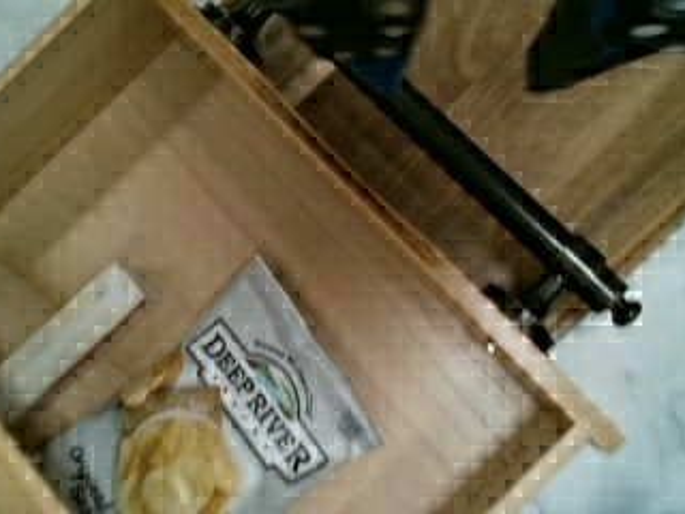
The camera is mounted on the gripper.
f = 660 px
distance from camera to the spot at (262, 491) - 35.2 cm.
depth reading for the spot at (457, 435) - 38.9 cm.
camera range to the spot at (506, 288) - 41.0 cm.
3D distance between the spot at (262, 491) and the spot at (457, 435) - 11.7 cm.
